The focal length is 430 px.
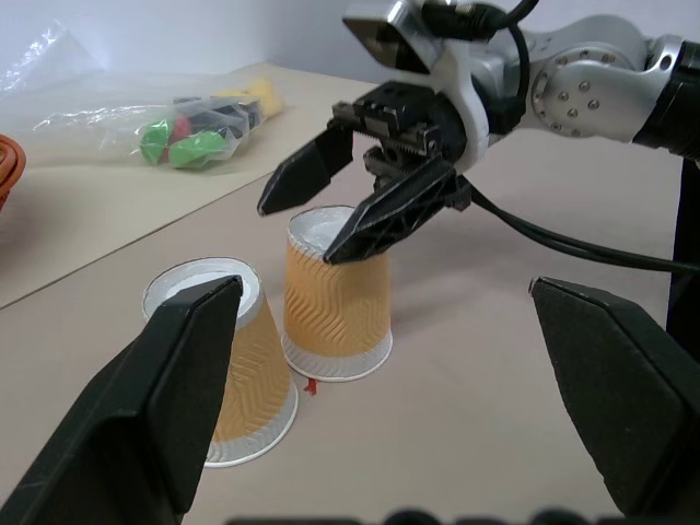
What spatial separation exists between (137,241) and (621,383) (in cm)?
37.1

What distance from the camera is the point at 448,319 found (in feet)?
0.940

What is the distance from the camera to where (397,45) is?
0.196 m

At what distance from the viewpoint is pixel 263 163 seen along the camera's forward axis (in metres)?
0.486

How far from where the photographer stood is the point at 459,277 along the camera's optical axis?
0.321 m

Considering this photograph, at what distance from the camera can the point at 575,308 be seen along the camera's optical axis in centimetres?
8.1

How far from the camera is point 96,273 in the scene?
1.059ft

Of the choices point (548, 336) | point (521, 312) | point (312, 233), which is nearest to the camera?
point (548, 336)

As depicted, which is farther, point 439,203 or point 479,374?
point 479,374

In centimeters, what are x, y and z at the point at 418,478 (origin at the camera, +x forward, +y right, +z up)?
(19.9, 3.1, -10.0)

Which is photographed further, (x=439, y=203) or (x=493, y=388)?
(x=493, y=388)

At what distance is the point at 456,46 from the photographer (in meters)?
0.200

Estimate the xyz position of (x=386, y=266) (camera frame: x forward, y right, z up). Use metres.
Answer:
(0.235, 0.020, -0.001)

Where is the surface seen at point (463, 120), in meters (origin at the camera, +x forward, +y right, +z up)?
(0.218, 0.057, 0.073)

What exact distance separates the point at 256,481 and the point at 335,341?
0.259 ft

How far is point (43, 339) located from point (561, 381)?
0.299 metres

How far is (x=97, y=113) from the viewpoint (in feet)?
1.661

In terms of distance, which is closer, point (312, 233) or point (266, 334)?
point (266, 334)

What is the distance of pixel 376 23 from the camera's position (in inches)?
7.38

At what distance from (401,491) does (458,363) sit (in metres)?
0.086

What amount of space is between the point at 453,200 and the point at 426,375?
0.104 m

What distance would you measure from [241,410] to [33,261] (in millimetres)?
249

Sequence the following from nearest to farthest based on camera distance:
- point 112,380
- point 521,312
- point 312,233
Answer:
point 112,380 < point 312,233 < point 521,312
